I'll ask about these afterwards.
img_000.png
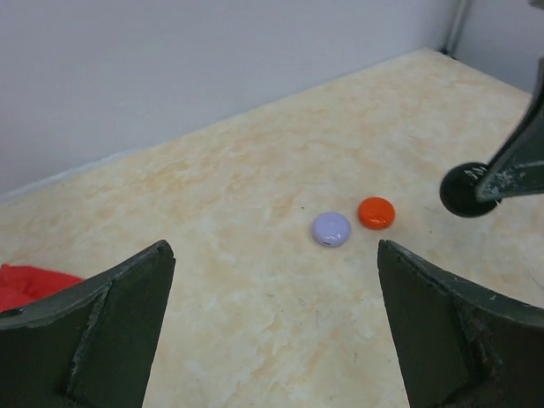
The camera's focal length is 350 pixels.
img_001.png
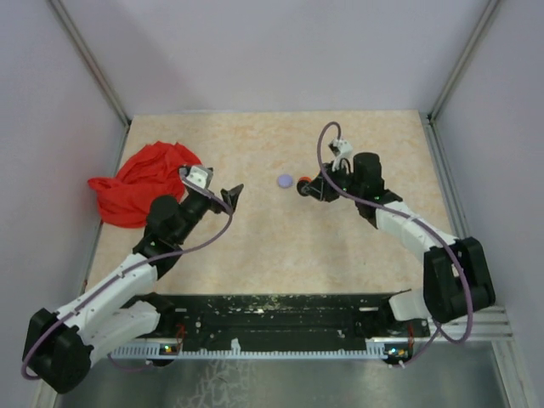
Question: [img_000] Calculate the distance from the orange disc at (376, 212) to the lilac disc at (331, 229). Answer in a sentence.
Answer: They're about 2.7 in apart.

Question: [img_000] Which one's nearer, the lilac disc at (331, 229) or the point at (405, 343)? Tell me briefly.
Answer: The point at (405, 343), by the look of it.

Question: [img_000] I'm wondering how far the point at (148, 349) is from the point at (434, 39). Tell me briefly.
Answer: Straight line: 36.2 in.

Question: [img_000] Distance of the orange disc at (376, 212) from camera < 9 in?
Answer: No

